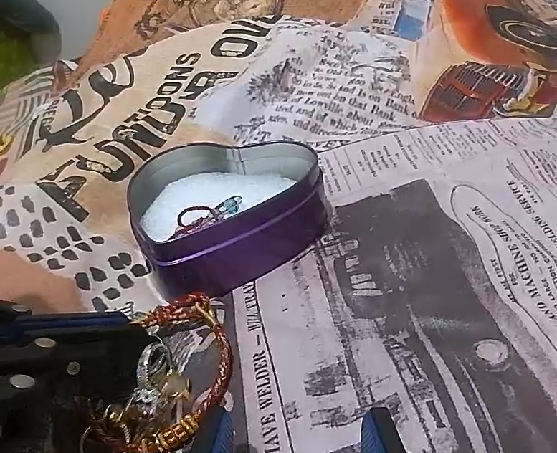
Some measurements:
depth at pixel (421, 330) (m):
0.16
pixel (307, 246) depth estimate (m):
0.21
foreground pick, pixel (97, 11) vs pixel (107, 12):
pixel (107, 12)
